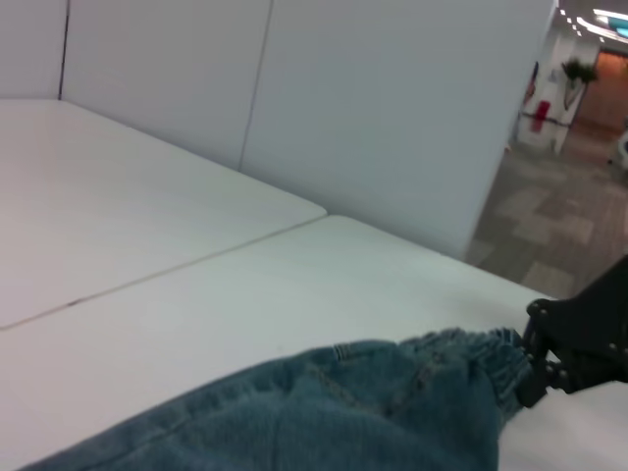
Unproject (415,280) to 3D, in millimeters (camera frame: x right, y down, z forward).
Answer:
(127, 49, 706)

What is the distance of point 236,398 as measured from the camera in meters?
0.392

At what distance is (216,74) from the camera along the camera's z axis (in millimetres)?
956

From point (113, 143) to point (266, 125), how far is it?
24.0 cm

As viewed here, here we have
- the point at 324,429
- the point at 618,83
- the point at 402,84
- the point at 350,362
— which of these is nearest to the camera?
the point at 324,429

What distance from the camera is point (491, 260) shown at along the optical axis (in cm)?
290.1

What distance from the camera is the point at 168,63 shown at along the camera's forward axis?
994 millimetres

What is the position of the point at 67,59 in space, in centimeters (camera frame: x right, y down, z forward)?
(-43.3, -32.4, 108.8)

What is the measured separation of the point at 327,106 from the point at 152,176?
270 mm

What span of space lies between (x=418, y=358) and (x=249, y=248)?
0.931ft

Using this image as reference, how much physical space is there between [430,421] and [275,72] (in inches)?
25.36

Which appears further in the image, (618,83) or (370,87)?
(618,83)

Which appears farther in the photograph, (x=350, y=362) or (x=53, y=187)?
(x=53, y=187)

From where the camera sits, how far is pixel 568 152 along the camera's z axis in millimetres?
5017

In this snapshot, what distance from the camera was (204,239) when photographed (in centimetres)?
66.8

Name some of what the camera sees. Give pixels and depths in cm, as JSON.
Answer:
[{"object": "gathered waistband", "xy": [470, 357], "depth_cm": 43.3}]

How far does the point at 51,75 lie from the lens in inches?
42.56

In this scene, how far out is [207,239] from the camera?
67.0 cm
